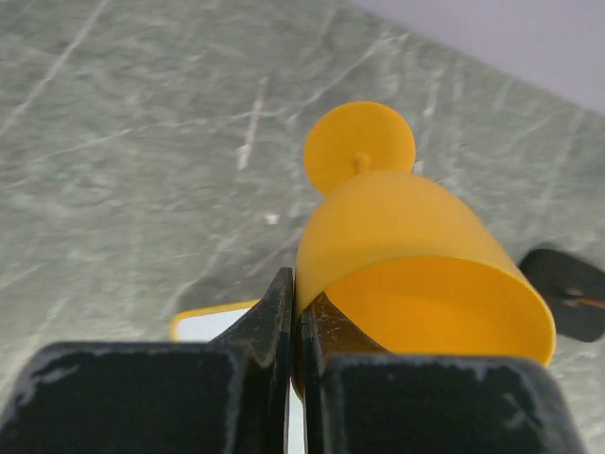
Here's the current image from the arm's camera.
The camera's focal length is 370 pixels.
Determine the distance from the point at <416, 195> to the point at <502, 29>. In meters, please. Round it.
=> 0.43m.
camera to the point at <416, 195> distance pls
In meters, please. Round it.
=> 0.12m.
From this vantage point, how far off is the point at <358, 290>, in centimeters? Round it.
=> 16cm.
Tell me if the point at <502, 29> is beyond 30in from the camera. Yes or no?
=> No.
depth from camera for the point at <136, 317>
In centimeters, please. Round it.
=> 38cm.
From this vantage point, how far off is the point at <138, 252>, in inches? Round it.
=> 15in.
